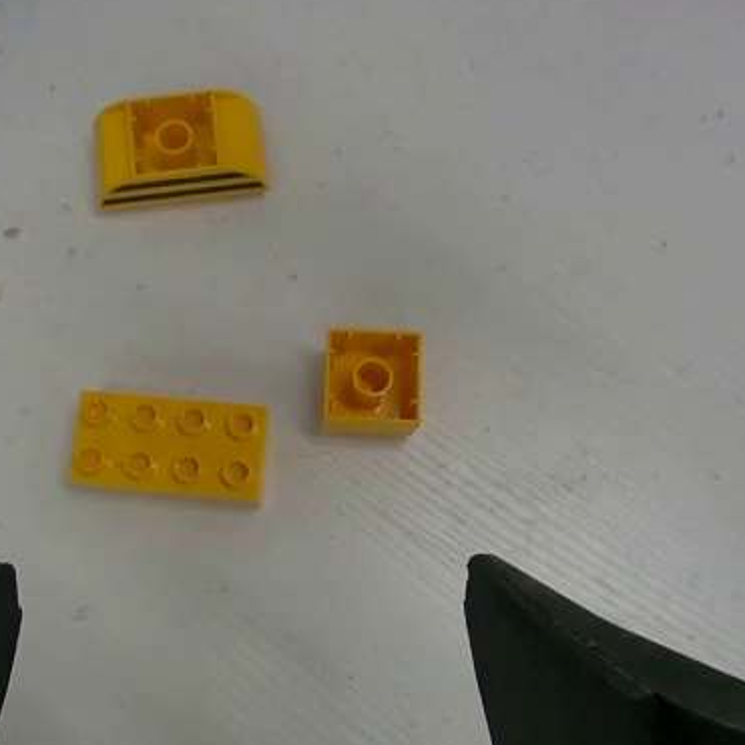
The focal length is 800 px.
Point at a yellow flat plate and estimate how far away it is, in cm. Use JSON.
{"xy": [169, 444], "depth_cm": 26.3}
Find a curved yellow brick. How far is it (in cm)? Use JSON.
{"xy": [183, 149], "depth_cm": 27.8}
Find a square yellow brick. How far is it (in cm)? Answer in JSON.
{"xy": [372, 378], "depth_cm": 27.2}
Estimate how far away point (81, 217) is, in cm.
29.7
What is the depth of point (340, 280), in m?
0.291
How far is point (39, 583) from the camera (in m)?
0.273
